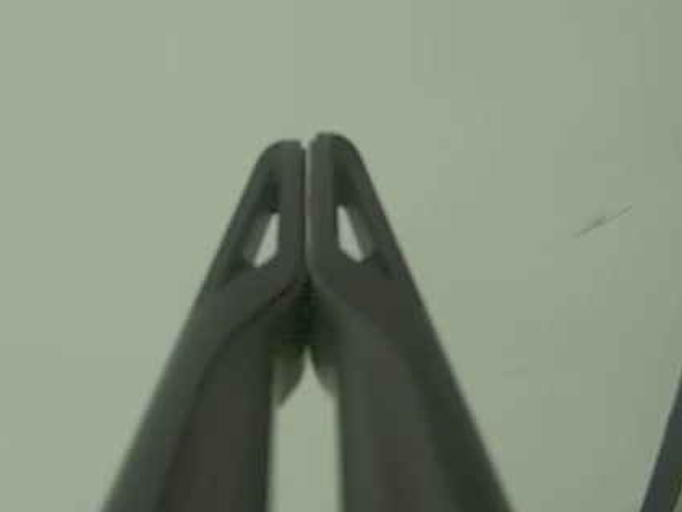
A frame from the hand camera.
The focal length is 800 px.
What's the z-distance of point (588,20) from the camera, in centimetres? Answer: 59.3 cm
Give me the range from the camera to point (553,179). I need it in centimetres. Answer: 69.5 cm
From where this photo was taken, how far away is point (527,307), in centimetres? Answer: 80.0 cm
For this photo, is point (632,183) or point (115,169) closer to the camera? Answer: Point (115,169)
